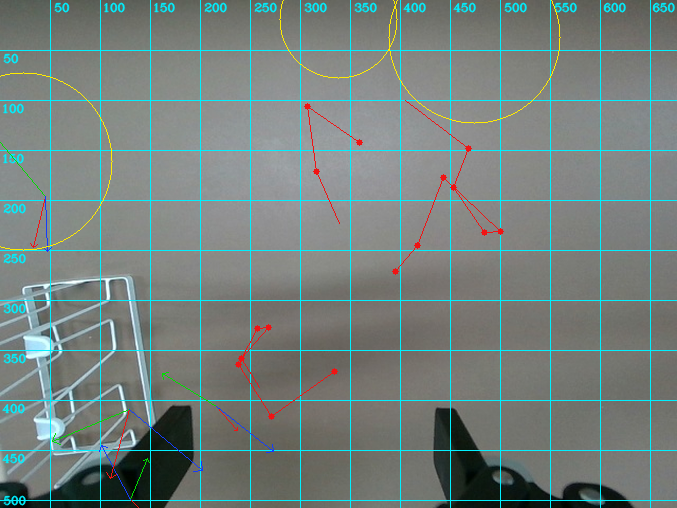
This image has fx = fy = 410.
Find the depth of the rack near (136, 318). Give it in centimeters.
~52.7 cm

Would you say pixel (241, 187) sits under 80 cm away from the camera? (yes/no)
yes

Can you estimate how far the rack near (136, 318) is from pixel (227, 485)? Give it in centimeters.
~26.2 cm

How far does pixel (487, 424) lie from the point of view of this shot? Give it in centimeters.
~56.4 cm

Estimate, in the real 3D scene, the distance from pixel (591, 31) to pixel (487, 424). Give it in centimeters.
~52.6 cm

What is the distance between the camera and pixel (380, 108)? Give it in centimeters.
~50.6 cm

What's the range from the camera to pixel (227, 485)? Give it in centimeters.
~56.2 cm

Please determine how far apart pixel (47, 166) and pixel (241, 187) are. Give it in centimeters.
~24.0 cm

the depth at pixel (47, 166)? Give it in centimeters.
~50.2 cm

